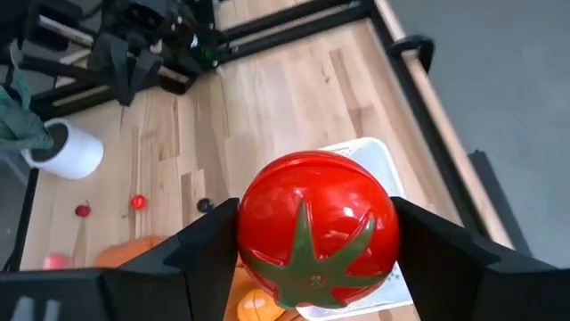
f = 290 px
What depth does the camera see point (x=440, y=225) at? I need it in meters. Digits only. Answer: 0.080
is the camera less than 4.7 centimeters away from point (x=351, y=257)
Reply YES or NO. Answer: NO
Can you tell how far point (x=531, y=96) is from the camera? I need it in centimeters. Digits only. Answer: 129.1
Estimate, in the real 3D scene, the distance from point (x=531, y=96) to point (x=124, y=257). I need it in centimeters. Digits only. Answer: 164.3
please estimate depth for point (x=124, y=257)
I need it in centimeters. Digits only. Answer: 44.0
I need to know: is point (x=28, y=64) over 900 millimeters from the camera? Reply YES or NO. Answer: NO
